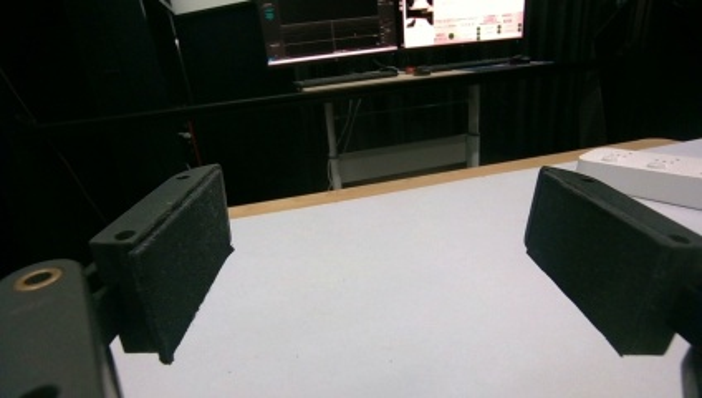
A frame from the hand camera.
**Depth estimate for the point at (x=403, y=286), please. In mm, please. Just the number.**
277

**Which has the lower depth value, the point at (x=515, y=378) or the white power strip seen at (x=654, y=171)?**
point at (x=515, y=378)

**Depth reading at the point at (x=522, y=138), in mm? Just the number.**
2382

